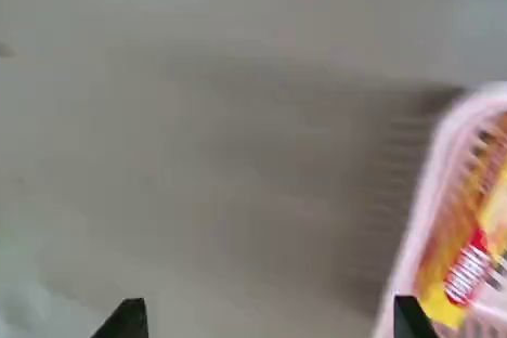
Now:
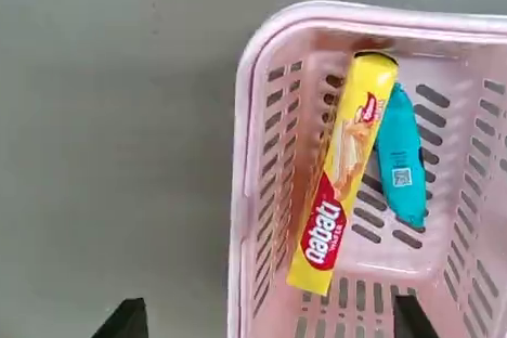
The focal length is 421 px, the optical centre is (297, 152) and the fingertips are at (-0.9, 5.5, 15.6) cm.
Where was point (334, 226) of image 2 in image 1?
[478, 271]
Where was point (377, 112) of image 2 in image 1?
out of view
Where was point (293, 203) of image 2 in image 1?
[439, 240]
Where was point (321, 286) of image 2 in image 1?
[451, 320]
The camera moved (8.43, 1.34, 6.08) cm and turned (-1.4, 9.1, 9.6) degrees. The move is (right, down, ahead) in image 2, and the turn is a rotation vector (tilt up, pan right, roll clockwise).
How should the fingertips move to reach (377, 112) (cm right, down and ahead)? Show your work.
Same point in image 1: out of view, so can't triangulate
Depth ≈ 29.8 cm
Right of the camera = (x − centre x) × depth / focal length = (377 − 297) × 29.8 / 421 = 5.7 cm
Down from the camera = (y − centre y) × depth / focal length = (112 − 152) × 29.8 / 421 = -2.8 cm
From the fingertips = (right, down, depth) − fingertips = (5.7, -2.8, 29.8) − (-0.9, 5.5, 15.6) = (6.6, -8.3, 14.2) cm
Would closing now pinch that exact spot? no
